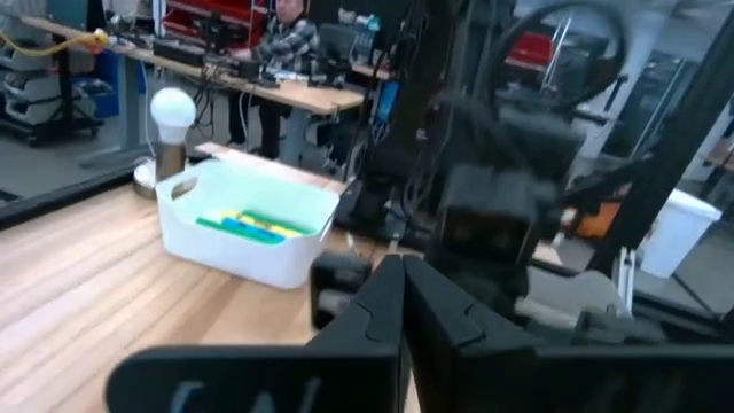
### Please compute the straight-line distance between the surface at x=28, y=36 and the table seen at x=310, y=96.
170 cm

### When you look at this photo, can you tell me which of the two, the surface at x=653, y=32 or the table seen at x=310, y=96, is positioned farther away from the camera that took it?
the surface at x=653, y=32

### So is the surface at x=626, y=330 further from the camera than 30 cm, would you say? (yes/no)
no

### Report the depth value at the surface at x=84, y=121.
256 cm

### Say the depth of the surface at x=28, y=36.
211 cm

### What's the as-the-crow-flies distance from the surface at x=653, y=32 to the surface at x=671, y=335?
408 cm

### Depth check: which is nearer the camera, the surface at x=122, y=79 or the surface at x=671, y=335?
the surface at x=671, y=335

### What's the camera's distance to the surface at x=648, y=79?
337 cm

